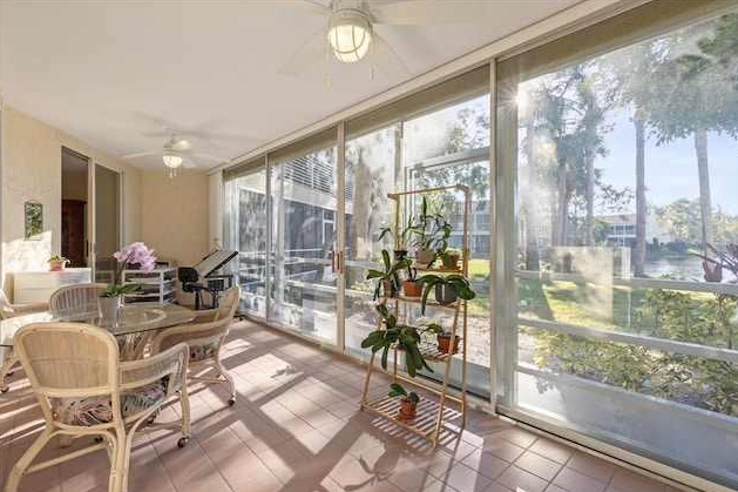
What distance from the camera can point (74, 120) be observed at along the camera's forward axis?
4.15 m

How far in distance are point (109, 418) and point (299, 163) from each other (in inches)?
146

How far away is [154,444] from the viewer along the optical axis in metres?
2.20

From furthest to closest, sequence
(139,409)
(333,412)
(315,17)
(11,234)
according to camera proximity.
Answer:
(11,234) > (333,412) > (315,17) > (139,409)

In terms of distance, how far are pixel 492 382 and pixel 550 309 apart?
711 millimetres

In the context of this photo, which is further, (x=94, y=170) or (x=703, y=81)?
(x=94, y=170)

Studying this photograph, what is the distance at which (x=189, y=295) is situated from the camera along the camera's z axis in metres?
6.85

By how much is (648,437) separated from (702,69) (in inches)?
80.4

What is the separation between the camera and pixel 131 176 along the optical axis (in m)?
6.53

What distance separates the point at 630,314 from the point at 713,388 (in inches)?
19.3

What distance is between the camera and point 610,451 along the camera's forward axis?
2093mm

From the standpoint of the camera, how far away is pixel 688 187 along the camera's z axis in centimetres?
192

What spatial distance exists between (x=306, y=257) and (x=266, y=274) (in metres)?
1.15

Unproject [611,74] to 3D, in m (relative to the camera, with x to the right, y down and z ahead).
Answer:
(1.49, -1.05, 2.16)

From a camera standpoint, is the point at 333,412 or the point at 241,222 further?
the point at 241,222

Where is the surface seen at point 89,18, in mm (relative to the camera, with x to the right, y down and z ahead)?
(-1783, -1453, 2261)

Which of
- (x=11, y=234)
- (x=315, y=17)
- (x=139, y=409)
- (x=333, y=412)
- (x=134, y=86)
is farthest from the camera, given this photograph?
(x=11, y=234)

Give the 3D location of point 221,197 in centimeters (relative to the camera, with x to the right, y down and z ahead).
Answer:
(-278, -90, 663)

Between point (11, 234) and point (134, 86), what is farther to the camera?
point (11, 234)

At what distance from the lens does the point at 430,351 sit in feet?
8.42

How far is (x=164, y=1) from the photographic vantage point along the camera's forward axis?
83.1 inches

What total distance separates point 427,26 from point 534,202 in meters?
1.40

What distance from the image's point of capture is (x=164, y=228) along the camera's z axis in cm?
686
